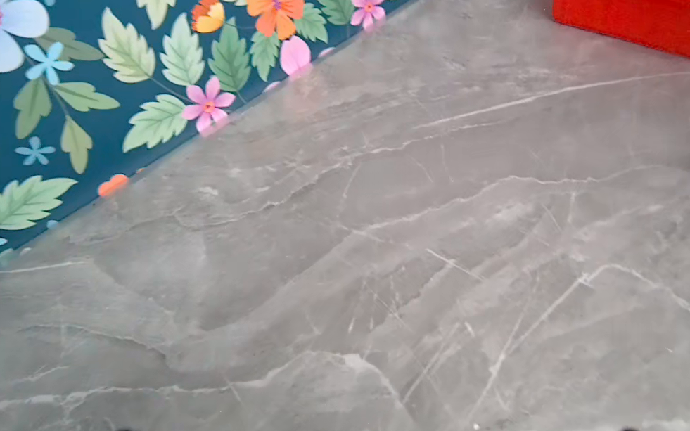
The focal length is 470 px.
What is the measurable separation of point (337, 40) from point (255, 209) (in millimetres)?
282

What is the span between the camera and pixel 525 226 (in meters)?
0.37

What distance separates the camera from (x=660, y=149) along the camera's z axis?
376 millimetres

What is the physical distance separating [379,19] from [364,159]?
0.28 metres

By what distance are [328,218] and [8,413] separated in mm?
270

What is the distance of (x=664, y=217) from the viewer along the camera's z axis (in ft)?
1.12

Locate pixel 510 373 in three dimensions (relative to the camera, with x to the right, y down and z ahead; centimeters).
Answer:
(11.0, 9.6, 30.5)

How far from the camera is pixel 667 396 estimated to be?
10.75 inches

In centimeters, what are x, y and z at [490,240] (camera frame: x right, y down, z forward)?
(11.7, 1.7, 36.8)

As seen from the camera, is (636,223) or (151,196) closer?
(636,223)

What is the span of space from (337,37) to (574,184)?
1.219 feet

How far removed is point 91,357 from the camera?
1.302ft

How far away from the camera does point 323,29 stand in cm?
60.1

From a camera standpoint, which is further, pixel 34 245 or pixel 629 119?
pixel 34 245

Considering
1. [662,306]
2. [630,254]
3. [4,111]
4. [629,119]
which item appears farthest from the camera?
[4,111]

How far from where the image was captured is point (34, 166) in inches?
19.61

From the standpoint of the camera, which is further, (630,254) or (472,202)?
(472,202)

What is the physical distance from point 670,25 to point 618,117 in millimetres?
108

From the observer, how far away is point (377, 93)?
1.695 ft

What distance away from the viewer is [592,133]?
40.6cm

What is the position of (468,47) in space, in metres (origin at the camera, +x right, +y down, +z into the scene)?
(0.146, -0.185, 0.529)

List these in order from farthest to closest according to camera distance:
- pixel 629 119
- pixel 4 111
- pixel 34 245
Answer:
pixel 34 245, pixel 4 111, pixel 629 119

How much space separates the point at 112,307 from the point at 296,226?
163 millimetres
